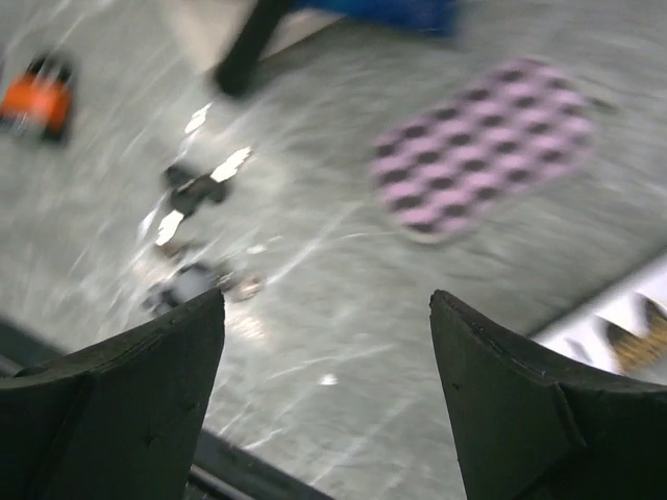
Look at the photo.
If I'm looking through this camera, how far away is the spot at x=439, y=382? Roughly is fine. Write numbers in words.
Two hundred eighty-four millimetres
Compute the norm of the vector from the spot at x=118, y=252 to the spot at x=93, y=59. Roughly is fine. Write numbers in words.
One hundred fifty-four millimetres
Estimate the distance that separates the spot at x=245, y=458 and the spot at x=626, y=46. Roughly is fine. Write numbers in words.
Four hundred millimetres
